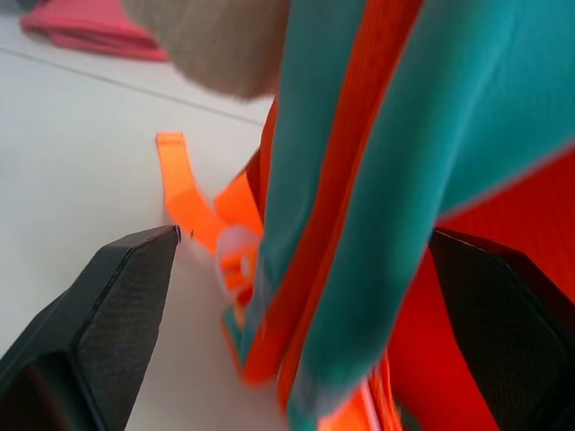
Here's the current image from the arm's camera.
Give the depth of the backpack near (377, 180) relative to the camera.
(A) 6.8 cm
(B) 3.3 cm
A
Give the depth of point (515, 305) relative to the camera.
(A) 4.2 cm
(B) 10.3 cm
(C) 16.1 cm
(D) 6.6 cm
D
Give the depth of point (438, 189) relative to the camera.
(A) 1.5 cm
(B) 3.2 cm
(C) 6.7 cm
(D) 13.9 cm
C
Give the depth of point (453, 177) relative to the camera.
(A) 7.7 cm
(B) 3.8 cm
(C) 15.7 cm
A
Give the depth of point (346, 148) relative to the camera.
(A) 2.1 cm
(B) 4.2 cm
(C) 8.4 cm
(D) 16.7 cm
C
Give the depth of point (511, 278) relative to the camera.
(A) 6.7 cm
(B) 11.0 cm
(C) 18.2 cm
A
